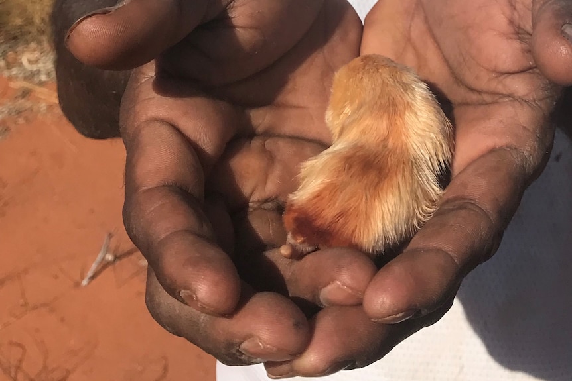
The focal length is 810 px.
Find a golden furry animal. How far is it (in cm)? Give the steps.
Position in the image: (372, 162)
Edges: (332, 246), (412, 71)
Size in pixels = sqrt((412 - 332)^2 + (246 - 71)^2) = 192 px
Real size ≈ 8.2 cm
Distance = focal length * real size / size in pixels = 810 * 8.2 / 192 = 34.6 cm
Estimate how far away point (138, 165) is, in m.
0.32
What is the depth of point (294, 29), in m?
0.39
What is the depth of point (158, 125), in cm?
33.4
